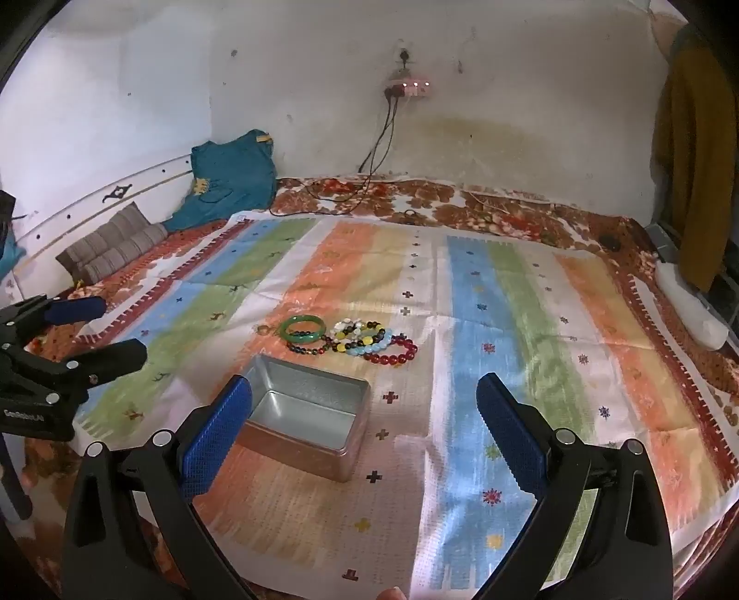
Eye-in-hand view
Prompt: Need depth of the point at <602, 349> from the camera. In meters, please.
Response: 0.398 meters

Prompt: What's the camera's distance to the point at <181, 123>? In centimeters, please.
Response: 89.7 centimeters

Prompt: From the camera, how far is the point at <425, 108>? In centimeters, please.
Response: 87.3 centimeters

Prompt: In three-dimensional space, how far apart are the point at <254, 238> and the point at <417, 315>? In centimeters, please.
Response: 53.8 centimeters

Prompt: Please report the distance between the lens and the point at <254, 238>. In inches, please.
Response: 29.8 inches

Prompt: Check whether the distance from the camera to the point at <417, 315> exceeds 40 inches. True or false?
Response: false

